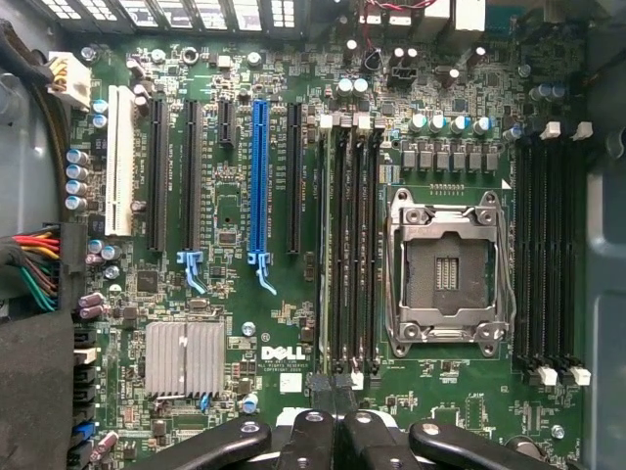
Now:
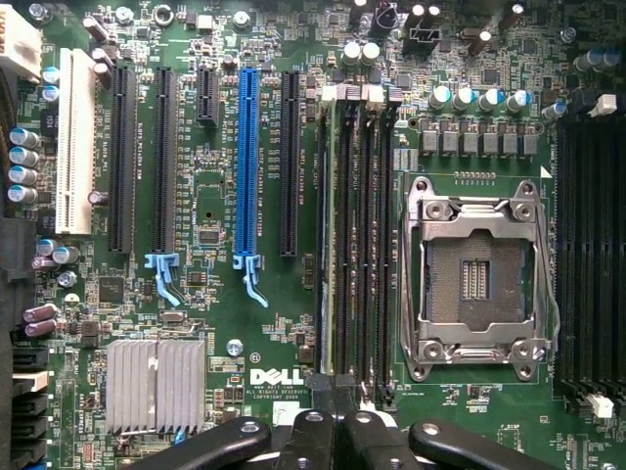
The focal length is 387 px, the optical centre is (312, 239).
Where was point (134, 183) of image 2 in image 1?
[166, 194]
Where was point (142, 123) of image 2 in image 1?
[172, 144]
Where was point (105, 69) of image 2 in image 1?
[144, 101]
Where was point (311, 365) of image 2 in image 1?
[311, 343]
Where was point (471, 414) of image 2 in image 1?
[444, 385]
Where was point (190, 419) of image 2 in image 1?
[213, 387]
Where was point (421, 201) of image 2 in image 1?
[401, 208]
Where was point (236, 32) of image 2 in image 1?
[249, 69]
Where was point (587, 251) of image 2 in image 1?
[539, 249]
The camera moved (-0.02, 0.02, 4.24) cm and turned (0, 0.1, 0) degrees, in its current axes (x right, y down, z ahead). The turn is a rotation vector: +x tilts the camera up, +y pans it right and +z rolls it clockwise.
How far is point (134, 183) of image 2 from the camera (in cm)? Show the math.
In image 1: (166, 194)
Lens distortion: small
Corrected for the turn = (166, 194) rotated by (0, -0.1, 0) degrees = (165, 194)
Parallax in x = 165 - 134 = 31 px
Pixels from centre = 165 - 312 = -147 px
Depth = (focal length * move right - pixels from centre * move ahead) / parallax = (387 * (-0.02) - (-147) * 4.24) / 31 = (-7.74 - (-623.28)) / 31 = 615.54 / 31 = 19.9 cm
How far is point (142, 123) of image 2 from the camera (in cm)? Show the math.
In image 1: (172, 144)
Lens distortion: small
Corrected for the turn = (172, 144) rotated by (0, -0.1, 0) degrees = (171, 144)
Parallax in x = 171 - 142 = 29 px
Pixels from centre = 171 - 312 = -141 px
Depth = (focal length * move right - pixels from centre * move ahead) / parallax = (387 * (-0.02) - (-141) * 4.24) / 29 = (-7.74 - (-597.84)) / 29 = 590.1 / 29 = 20.3 cm
